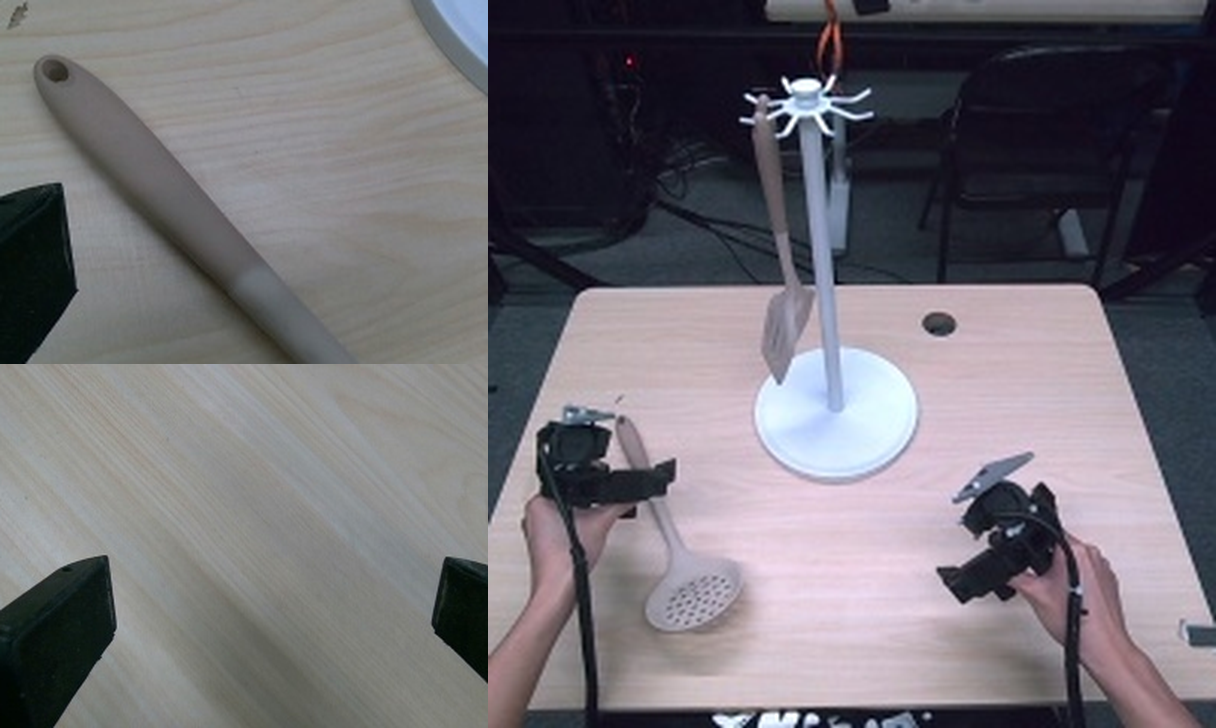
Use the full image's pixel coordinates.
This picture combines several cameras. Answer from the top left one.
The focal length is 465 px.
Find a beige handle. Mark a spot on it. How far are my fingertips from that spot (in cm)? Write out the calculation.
Where the fingertips would meet: pixel (304, 208), depth ≈ 11.2 cm
Beige handle: pixel (175, 209), depth ≈ 15.7 cm
Ahead = object depth − fingertip depth = 15.7 − 11.2 = 4.5 cm
Right of the fingertips ≈ -4.0 cm
Down from the fingertips ≈ 0.1 cm
Straight-line distance = √(ahead² + right² + down²) = √(4.5² + (-4.0)² + 0.1²) = 6.0 cm
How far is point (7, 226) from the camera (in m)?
0.075
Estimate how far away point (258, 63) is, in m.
0.206
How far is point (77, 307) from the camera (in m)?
0.156
